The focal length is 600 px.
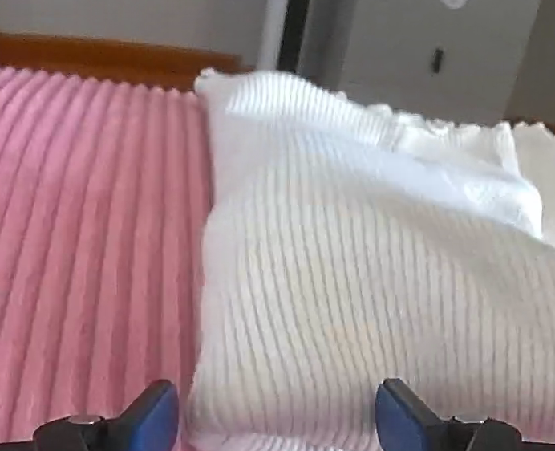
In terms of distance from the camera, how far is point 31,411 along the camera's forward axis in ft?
0.60

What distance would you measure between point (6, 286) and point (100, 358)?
0.06 metres

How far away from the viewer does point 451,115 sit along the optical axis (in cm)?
133.0

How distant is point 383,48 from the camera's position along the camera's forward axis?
1244 millimetres

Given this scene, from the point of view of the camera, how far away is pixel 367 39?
1236mm

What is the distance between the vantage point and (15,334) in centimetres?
20.9

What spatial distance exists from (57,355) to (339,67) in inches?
46.91

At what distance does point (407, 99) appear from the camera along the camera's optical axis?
51.67 inches

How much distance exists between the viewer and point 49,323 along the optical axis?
21.6cm

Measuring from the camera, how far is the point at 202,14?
1667mm

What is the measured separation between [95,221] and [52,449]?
192 mm

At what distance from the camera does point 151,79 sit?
171.6cm

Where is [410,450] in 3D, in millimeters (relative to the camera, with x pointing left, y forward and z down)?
(-26, 110, 44)

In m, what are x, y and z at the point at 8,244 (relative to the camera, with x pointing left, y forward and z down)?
(0.119, 0.247, 0.008)

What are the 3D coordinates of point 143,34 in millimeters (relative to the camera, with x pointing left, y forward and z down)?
(394, 1699, -568)
